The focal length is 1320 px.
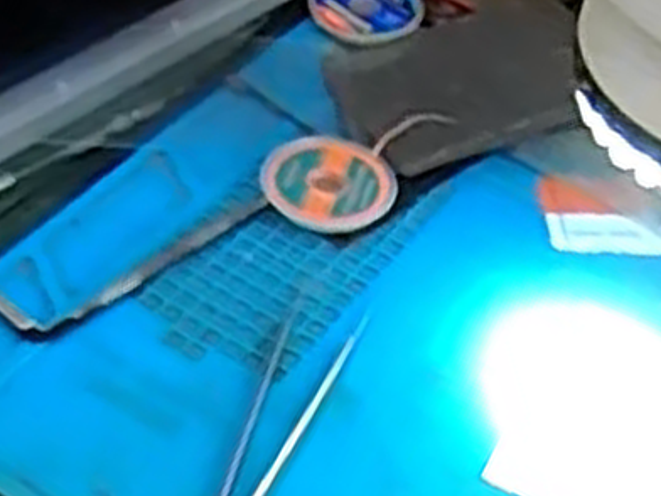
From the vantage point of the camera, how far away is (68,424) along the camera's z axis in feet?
1.258

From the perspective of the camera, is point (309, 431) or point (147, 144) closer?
point (309, 431)

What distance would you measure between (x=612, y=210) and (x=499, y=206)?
0.135ft

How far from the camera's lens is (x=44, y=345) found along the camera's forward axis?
0.403 metres

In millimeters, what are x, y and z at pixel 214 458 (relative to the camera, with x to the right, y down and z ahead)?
(-33, 60, 378)

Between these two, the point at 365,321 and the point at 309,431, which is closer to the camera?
the point at 309,431

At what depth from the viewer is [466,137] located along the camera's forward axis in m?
0.480

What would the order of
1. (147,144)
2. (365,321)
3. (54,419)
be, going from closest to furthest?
(54,419), (365,321), (147,144)

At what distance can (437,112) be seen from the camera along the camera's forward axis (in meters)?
0.484

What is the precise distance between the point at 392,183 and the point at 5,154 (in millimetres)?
134

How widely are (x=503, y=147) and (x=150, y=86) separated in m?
0.132

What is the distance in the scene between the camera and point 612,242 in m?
0.465

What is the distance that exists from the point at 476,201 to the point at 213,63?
0.380ft

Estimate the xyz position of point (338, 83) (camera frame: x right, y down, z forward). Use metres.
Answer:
(0.003, -0.063, 0.506)

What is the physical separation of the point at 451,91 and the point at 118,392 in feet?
0.612

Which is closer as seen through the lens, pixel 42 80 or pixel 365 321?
pixel 365 321

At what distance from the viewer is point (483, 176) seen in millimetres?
475

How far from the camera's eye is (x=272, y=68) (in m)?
0.506

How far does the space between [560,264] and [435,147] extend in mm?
61

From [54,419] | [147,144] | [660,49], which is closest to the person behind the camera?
[660,49]

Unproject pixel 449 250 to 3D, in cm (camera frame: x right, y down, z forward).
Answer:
(4.1, 0.1, 45.3)

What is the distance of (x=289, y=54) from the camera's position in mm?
510

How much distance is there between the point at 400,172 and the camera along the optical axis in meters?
0.464
